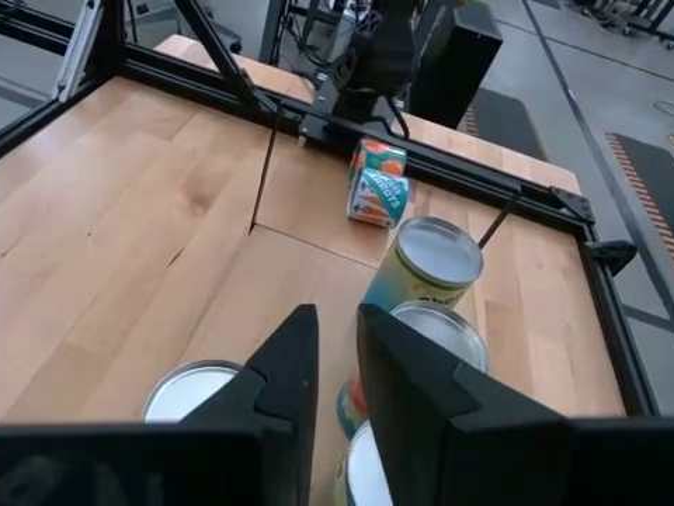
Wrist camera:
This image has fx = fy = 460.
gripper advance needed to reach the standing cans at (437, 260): 213mm
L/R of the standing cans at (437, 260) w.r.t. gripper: right
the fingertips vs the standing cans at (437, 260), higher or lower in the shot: lower
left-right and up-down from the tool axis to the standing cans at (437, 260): 91mm to the right, then 66mm down
